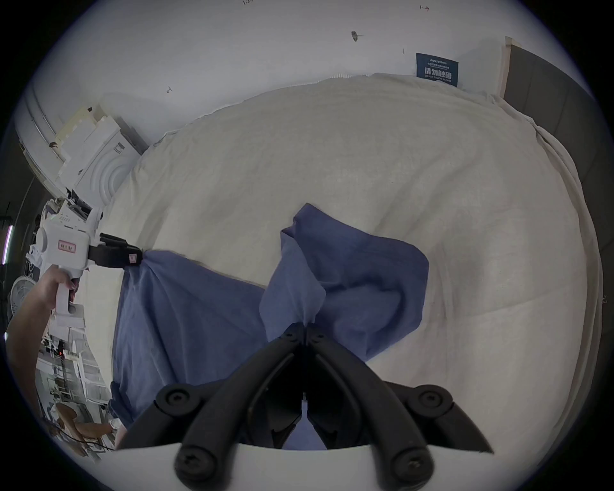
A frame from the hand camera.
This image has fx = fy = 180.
Tell me the distance from the viewpoint to the point at 159,202. (in centimetres) Roughly is fine.
Answer:
34cm
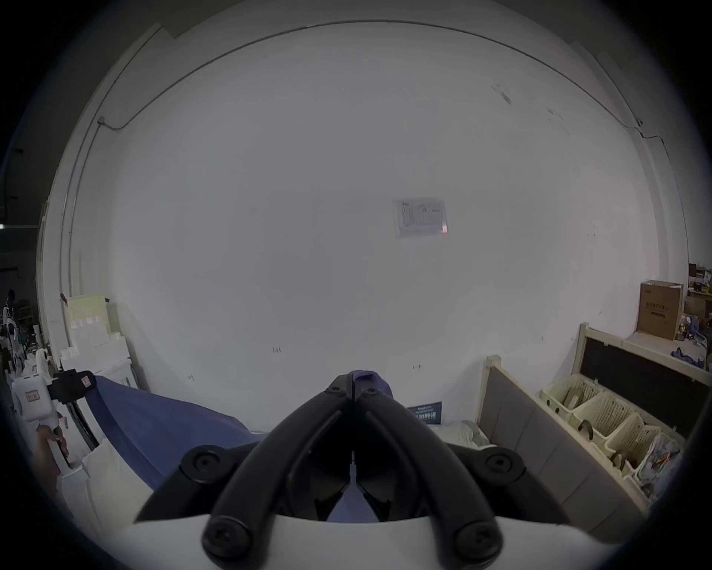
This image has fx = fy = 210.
Tell me the distance from the viewpoint to the point at 238,161. (in centimetres) Roughly is fine.
Answer:
80cm
